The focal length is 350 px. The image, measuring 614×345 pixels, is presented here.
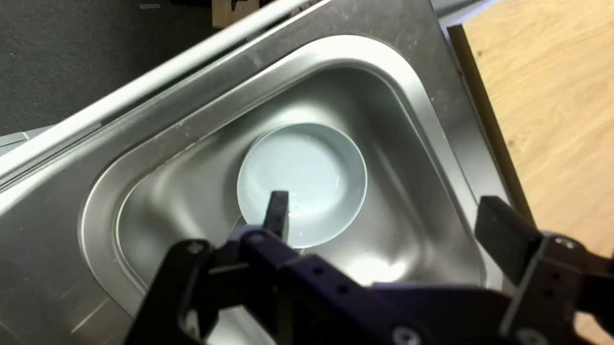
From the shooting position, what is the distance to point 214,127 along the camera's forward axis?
348mm

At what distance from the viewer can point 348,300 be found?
0.267 feet

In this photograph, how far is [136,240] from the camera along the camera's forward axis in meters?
0.40

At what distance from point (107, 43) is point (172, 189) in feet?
2.90

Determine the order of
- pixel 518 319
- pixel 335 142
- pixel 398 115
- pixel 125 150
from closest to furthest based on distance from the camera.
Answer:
1. pixel 518 319
2. pixel 125 150
3. pixel 398 115
4. pixel 335 142

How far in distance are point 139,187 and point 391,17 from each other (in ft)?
1.05

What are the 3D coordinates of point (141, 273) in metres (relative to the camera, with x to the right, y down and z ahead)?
(-0.184, 0.110, 0.386)

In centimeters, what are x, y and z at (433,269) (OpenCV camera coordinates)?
(20.5, 15.7, 58.1)

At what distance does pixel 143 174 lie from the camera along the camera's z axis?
342 millimetres

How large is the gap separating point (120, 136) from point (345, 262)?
0.40 metres

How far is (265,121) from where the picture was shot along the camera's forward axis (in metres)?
0.50

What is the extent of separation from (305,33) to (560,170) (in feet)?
1.30

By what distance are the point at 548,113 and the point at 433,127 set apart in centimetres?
16.5

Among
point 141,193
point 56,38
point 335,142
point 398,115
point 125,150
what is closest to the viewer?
point 125,150

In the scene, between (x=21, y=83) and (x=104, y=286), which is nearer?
(x=104, y=286)

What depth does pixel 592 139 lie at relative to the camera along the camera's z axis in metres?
0.49

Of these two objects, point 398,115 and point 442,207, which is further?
point 442,207

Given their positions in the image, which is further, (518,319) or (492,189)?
(492,189)

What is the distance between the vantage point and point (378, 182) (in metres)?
0.57

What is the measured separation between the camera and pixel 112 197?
0.34 m

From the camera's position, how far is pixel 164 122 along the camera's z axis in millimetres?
338

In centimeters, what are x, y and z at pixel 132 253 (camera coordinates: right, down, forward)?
(-19.2, 8.6, 38.2)

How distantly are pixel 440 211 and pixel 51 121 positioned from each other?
1196 mm
